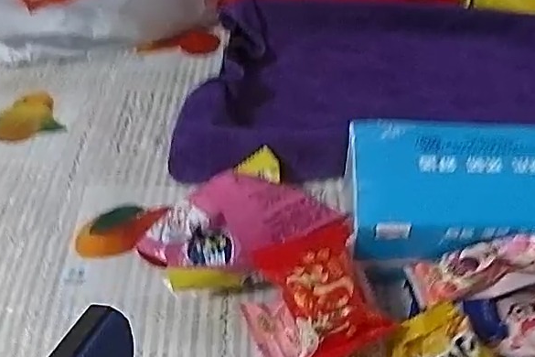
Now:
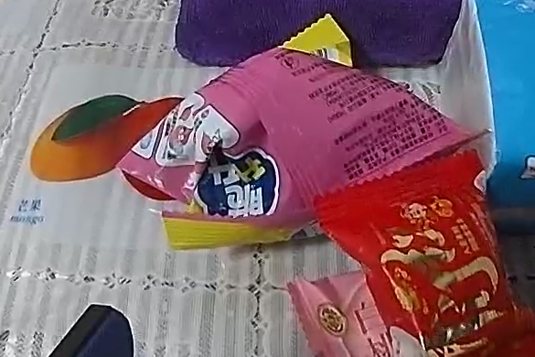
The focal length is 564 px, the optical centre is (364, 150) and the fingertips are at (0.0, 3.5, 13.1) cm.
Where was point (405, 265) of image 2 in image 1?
[299, 283]
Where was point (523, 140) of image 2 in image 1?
[373, 216]
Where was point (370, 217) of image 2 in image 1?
[284, 261]
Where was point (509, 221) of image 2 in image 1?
[384, 270]
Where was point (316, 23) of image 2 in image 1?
[257, 153]
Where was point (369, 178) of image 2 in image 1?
[284, 241]
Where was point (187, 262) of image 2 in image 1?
[182, 301]
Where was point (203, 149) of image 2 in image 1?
[190, 230]
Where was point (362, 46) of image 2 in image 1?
[291, 167]
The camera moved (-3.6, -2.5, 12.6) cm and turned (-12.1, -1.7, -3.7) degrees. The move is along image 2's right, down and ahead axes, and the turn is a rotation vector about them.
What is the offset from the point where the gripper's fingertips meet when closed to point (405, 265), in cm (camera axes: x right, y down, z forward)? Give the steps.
Same point in image 1: (299, 283)
Lens distortion: small
With the camera's turn undone = (299, 283) rotated by (12.1, 1.7, 3.7) degrees = (313, 158)
Parallax in y = 158 - 265 = -107 px
Pixels from centre = 158 - 150 = 8 px
Depth = (focal length × move down - pixels from centre × move ahead) / parallax = (564 × (-2.5) - 8 × 12.6) / (-107) = (-1410 - 100.8) / (-107) = -1510.8 / (-107) = 14.1 cm
Right of the camera = (x - centre x) × depth / focal length = (405 - 364) × 14.1 / 564 = 1.0 cm
Down from the camera = (y - centre y) × depth / focal length = (265 - 150) × 14.1 / 564 = 2.9 cm
From the fingertips = (right, down, depth) - fingertips = (1.0, 2.9, 14.1) - (0.0, 3.5, 13.1) = (1.0, -0.6, 1.0) cm
Would closing now pinch that exact spot? maybe
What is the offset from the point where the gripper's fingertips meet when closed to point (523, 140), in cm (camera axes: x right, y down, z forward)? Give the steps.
Same point in image 1: (373, 216)
Lens distortion: small
With the camera's turn undone = (373, 216) rotated by (12.1, 1.7, 3.7) degrees = (389, 97)
Parallax in x = 389 - 523 = -134 px
Pixels from centre = 389 - 364 = 25 px
Depth = (focal length × move right - pixels from centre × move ahead) / parallax = (564 × (-3.6) - 25 × 12.6) / (-134) = (-2030.4 - 315) / (-134) = -2345.4 / (-134) = 17.5 cm
Right of the camera ≈ 5.1 cm
Down from the camera ≈ -0.3 cm
From the fingertips = (right, down, depth) - fingertips = (5.1, -0.3, 17.5) - (0.0, 3.5, 13.1) = (5.1, -3.8, 4.4) cm
Would closing now pinch that exact spot? no
